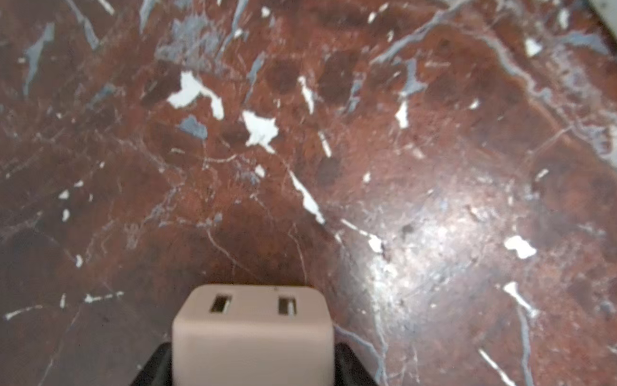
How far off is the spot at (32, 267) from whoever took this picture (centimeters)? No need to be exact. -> 9 centimeters
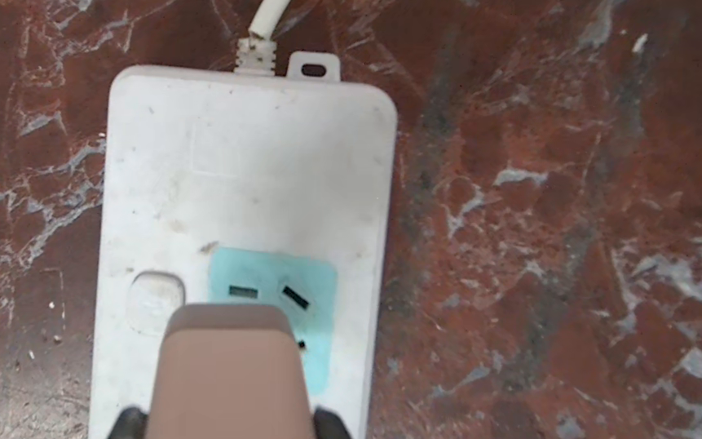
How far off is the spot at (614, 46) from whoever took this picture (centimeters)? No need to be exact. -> 18 centimeters
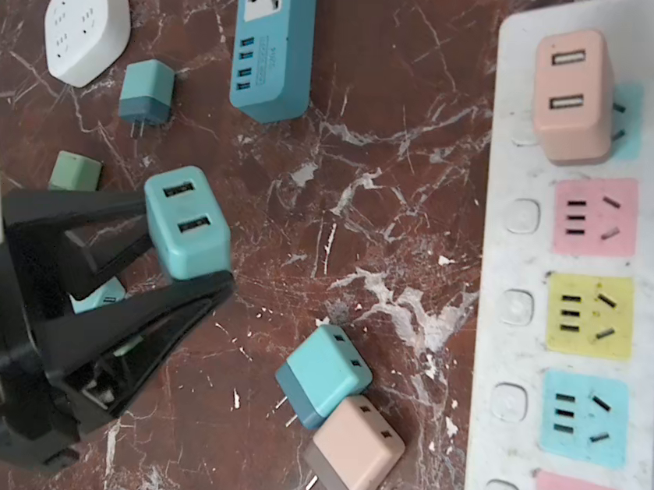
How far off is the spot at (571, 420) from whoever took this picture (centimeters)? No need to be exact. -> 24 centimeters
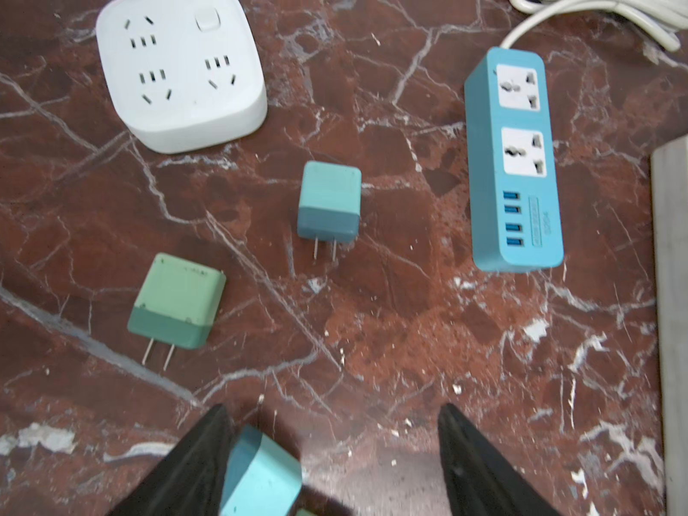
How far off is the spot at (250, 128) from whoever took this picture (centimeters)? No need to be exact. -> 21 centimeters
